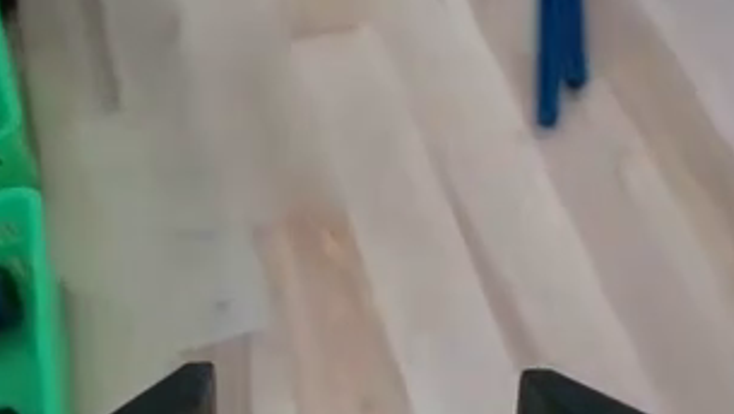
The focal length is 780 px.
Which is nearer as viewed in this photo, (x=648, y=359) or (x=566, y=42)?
(x=648, y=359)

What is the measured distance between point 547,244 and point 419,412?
0.09 metres

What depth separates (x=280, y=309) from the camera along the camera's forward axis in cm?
32.5

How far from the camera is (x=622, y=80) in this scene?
0.38m

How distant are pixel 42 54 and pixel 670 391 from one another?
1.089 feet

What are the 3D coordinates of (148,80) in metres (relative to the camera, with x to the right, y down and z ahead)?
(-0.109, -0.062, 0.382)

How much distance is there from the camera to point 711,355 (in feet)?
1.03

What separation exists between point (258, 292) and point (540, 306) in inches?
4.60

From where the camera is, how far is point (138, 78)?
38.3 cm

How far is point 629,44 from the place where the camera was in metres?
0.39

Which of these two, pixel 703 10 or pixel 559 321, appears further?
pixel 703 10

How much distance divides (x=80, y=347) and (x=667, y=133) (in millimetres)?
274

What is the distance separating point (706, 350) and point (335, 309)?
0.15 metres

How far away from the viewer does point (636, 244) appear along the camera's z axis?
1.104 ft

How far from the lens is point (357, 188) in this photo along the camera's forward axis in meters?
0.35

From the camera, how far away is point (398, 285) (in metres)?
0.33

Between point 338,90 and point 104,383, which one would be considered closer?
point 104,383

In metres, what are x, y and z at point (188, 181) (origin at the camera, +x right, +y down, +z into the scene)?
(-0.083, -0.011, 0.355)

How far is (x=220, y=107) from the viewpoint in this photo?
374 millimetres

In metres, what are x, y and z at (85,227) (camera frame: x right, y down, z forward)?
(-0.129, 0.009, 0.345)

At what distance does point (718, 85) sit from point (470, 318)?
0.16 meters
